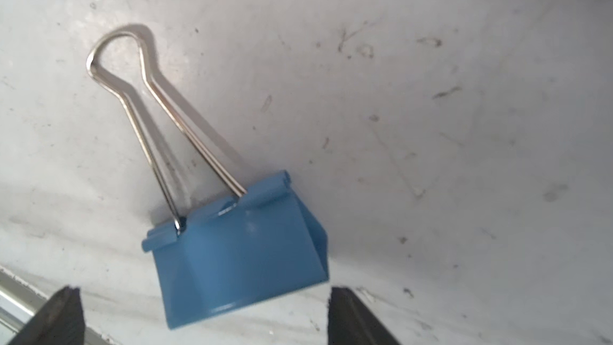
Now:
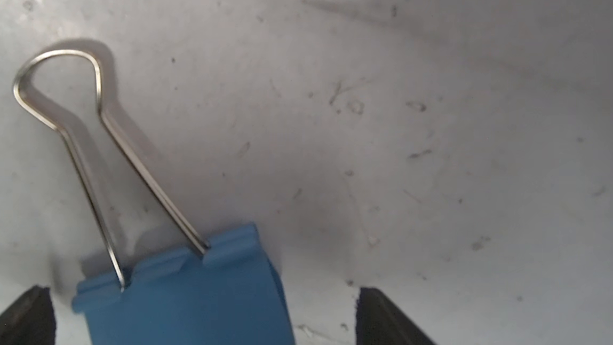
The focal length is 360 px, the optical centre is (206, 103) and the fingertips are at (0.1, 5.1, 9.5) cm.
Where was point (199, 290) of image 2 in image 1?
[239, 231]
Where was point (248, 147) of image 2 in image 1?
[270, 100]
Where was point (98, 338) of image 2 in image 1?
[162, 274]
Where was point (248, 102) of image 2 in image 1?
[263, 59]
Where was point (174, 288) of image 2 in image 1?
[219, 230]
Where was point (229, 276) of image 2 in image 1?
[263, 218]
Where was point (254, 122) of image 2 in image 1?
[271, 76]
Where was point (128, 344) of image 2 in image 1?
[185, 278]
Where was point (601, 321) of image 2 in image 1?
out of view
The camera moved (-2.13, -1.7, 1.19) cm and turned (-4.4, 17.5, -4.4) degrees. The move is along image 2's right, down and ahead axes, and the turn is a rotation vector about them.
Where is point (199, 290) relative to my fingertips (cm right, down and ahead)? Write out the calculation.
Match in image 1: (239, 231)
Lens distortion: small
Without the rotation = (239, 231) rotated by (4.4, -17.5, 4.4) degrees = (119, 201)
Disparity in y = 201 - 290 = -89 px
Pixels from centre = 201 - 103 = 98 px
Depth = (focal length × move down - pixels from centre × move ahead) / disparity = (360 × (-1.7) - 98 × 1.19) / (-89) = (-612 - 116.62) / (-89) = -728.62 / (-89) = 8.2 cm
Right of the camera ≈ -0.2 cm
Down from the camera ≈ 4.0 cm
From the fingertips = (right, down, depth) - fingertips = (-0.2, 4.0, 8.2) - (0.1, 5.1, 9.5) = (-0.3, -1.1, -1.3) cm
Is that point where the fingertips would close? maybe
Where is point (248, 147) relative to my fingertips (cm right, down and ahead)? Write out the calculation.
Match in image 1: (270, 100)
Lens distortion: small
Without the rotation = (270, 100) rotated by (4.4, -17.5, 4.4) degrees = (160, 73)
Disparity in x = 160 - 248 = -88 px
Pixels from centre = 160 - 206 = -46 px
Depth = (focal length × move right - pixels from centre × move ahead) / disparity = (360 × (-2.13) - (-46) × 1.19) / (-88) = (-766.8 - (-54.74)) / (-88) = -712.06 / (-88) = 8.1 cm
Right of the camera = (x - centre x) × depth / focal length = (248 - 206) × 8.1 / 360 = 0.9 cm
Down from the camera = (y - centre y) × depth / focal length = (147 - 103) × 8.1 / 360 = 1.0 cm
From the fingertips = (right, down, depth) - fingertips = (0.9, 1.0, 8.1) - (0.1, 5.1, 9.5) = (0.8, -4.1, -1.4) cm
Is that point where the fingertips would close? no
